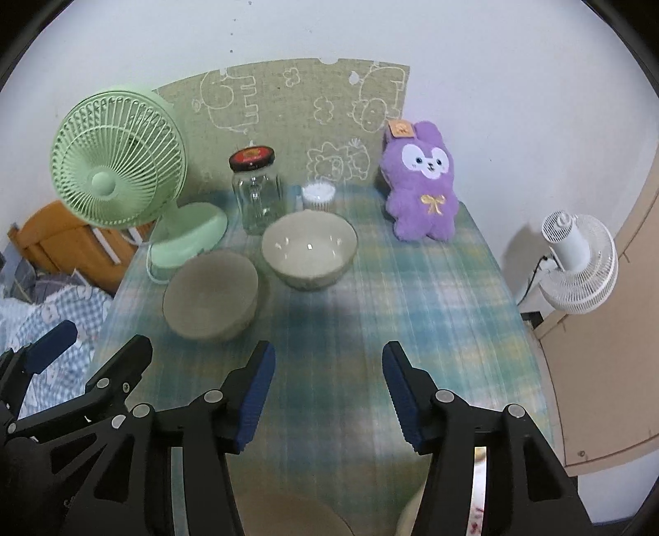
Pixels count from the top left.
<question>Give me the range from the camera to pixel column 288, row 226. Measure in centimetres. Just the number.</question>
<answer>35.1</answer>
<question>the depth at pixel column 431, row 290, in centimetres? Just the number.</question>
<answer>35.8</answer>
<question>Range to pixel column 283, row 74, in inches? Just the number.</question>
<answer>12.4</answer>
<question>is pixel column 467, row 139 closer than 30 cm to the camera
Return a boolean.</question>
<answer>false</answer>
